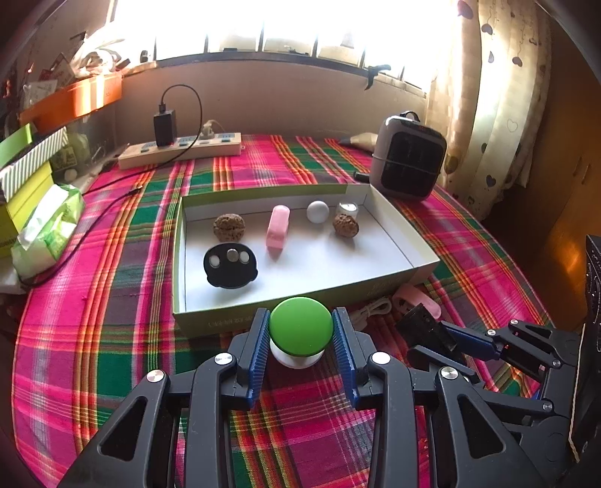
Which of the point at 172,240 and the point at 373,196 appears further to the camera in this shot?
the point at 373,196

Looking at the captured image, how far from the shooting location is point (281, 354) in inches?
4.59

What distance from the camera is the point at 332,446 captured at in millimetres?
114

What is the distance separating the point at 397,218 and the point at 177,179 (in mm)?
324

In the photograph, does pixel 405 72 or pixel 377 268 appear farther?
pixel 405 72

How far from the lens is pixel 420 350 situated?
128 millimetres

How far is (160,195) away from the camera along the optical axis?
0.280 meters

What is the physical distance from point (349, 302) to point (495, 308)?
217mm

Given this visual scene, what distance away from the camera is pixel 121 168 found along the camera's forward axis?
330 mm

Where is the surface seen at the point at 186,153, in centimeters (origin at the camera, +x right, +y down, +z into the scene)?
(-21.0, -18.9, 36.2)

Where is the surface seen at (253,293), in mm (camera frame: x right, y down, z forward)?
(-40, 32, 192)

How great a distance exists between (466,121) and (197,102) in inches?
26.10

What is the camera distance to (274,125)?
0.548 metres

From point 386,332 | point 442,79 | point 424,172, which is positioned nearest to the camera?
point 386,332

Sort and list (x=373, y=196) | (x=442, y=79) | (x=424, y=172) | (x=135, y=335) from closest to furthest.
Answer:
(x=135, y=335) < (x=373, y=196) < (x=424, y=172) < (x=442, y=79)

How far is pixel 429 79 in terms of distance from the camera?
1.351 feet

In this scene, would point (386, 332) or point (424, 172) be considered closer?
point (386, 332)

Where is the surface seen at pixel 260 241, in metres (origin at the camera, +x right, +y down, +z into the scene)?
(-0.041, -0.015, 0.238)

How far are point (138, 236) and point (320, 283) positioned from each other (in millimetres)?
211

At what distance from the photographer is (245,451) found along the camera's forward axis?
10.5cm

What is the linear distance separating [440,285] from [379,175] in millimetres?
192

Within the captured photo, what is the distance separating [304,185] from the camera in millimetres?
266

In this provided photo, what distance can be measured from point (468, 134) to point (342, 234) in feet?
1.570
